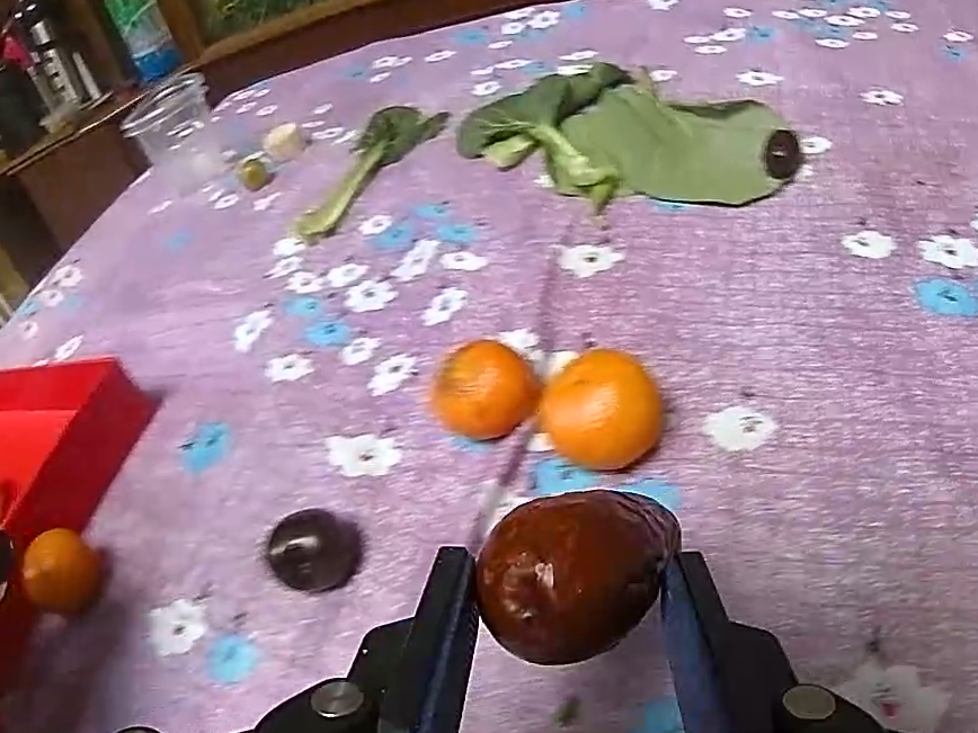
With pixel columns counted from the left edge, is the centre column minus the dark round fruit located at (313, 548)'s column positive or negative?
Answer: positive
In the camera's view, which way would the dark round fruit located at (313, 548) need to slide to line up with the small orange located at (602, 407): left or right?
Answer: right
